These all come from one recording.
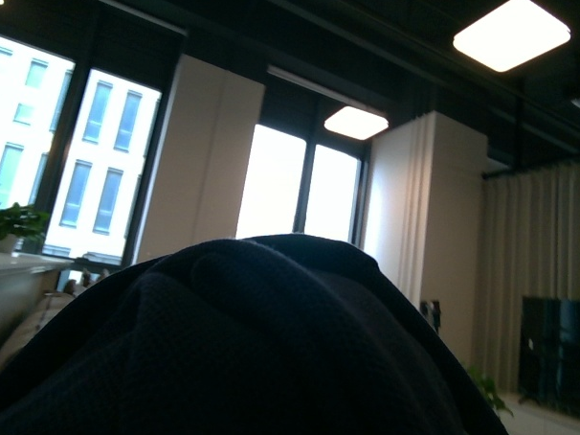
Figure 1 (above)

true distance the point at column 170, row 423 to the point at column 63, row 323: 0.04 m
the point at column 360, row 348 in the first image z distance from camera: 0.07 m
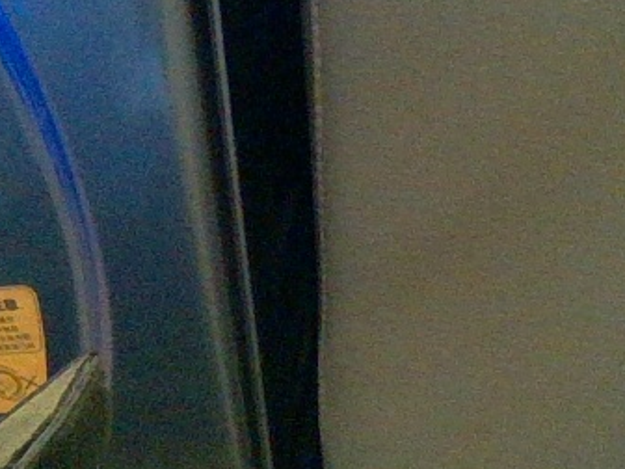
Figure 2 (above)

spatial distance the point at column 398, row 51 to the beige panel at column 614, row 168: 0.08 m
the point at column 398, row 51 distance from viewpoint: 0.21 m
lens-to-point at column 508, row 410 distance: 0.28 m
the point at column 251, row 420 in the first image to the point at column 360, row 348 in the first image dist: 0.02 m
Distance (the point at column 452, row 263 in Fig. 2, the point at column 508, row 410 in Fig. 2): 0.07 m
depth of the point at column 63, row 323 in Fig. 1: 0.09 m
